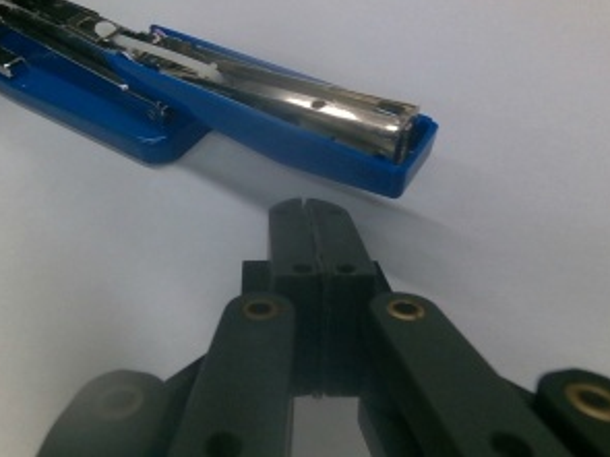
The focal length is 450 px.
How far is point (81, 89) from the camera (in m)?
0.181
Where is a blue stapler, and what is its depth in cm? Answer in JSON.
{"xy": [143, 89], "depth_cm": 16.1}
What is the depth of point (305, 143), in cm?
12.7
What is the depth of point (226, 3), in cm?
24.3
